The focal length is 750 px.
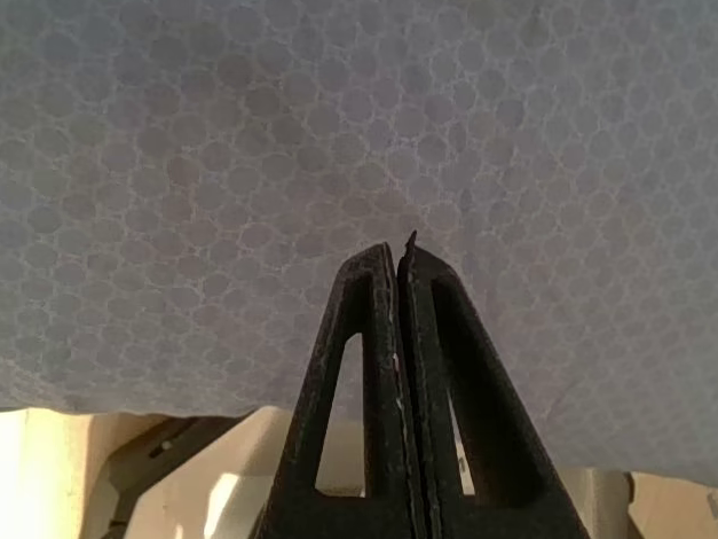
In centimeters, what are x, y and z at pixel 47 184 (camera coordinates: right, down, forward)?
(-6.5, -1.8, 15.3)

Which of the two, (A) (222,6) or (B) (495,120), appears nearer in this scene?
(A) (222,6)

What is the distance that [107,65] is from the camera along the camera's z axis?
0.146 meters

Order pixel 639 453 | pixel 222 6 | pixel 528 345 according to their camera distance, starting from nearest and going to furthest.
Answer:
pixel 222 6 → pixel 528 345 → pixel 639 453

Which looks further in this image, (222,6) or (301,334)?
(301,334)

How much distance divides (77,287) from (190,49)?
2.36 inches

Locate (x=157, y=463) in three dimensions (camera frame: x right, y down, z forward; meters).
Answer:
(-0.142, 0.137, 0.514)

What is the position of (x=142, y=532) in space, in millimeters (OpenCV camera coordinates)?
(-151, 184, 507)

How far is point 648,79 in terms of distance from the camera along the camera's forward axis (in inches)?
7.33

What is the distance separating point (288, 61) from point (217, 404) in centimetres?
10.2

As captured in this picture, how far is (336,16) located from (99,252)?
72mm

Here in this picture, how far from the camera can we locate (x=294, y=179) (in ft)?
0.543

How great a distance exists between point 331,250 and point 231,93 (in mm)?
43

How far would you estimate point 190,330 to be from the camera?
18.2 centimetres

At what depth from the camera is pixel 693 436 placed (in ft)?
0.815

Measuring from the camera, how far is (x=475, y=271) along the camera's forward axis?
19.1 cm

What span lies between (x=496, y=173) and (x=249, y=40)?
6.7cm

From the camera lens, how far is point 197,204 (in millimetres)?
163

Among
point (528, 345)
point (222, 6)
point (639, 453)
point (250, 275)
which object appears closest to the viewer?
point (222, 6)

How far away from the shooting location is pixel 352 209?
0.566 feet

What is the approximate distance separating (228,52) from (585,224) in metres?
0.101

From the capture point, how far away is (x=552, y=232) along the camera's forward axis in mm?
193

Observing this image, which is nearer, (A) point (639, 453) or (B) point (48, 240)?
(B) point (48, 240)
